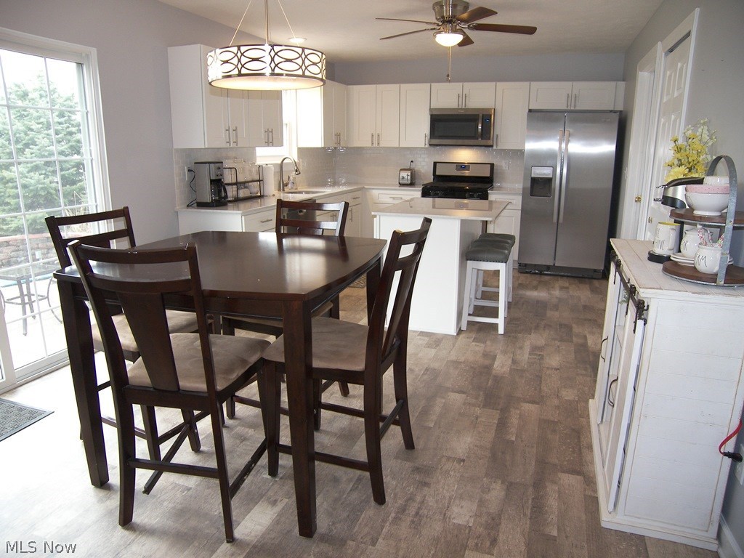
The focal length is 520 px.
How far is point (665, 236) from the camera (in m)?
2.071
